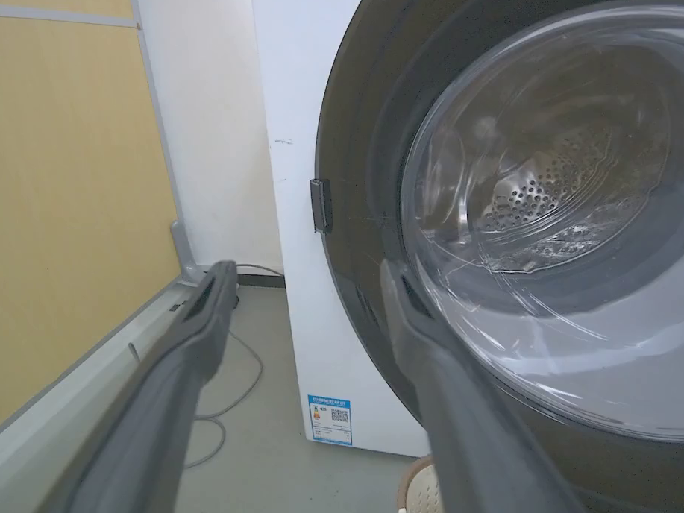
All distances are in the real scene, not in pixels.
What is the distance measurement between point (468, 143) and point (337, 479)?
1.807ft

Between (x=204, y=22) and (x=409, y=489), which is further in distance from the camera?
(x=204, y=22)

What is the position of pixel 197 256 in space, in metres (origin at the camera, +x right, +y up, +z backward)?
(-0.480, -0.002, -1.175)

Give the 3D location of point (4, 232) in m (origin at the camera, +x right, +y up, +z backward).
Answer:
(-0.606, 0.043, -0.597)

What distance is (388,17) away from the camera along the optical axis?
11.95 inches

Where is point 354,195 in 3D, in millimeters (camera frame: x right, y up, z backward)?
(12, 65, -389)

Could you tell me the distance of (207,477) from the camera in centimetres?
61.2

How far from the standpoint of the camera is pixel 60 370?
0.722 metres

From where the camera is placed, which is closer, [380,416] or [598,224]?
[598,224]

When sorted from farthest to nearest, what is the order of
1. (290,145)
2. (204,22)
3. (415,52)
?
1. (204,22)
2. (290,145)
3. (415,52)

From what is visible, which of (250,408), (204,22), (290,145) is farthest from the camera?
(204,22)

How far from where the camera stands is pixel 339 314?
19.59 inches

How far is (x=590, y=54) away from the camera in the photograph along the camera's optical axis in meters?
0.332

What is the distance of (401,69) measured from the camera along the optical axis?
1.060 ft

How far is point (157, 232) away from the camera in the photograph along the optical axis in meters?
0.998

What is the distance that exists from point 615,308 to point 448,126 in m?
0.293

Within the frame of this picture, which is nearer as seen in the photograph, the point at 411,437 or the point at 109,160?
the point at 411,437

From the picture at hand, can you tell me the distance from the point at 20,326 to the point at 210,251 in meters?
0.569

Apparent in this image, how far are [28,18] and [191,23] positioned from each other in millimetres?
366

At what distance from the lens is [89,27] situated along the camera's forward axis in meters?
0.736

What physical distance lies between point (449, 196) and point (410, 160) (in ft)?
0.270

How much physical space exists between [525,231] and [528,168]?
7.7cm

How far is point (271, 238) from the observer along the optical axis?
1.091m
